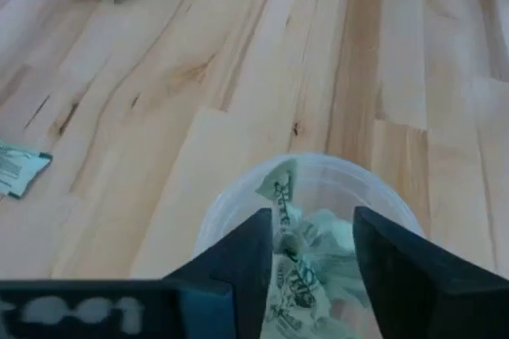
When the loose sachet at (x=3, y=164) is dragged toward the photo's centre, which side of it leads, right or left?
Right.
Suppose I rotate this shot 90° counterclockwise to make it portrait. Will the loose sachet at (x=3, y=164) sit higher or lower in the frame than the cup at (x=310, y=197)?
Lower.
